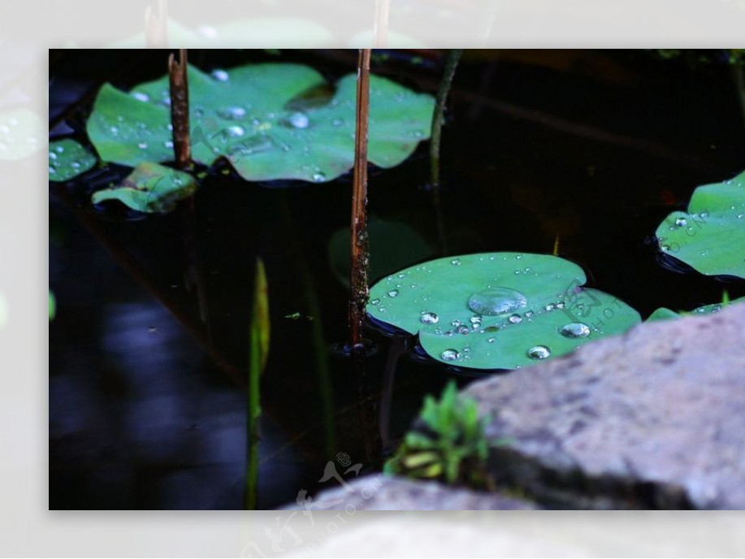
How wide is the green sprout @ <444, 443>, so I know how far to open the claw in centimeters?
~6.0 centimeters
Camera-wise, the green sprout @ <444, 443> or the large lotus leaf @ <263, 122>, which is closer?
the green sprout
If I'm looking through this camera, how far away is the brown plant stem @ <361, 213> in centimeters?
~119.1 centimeters
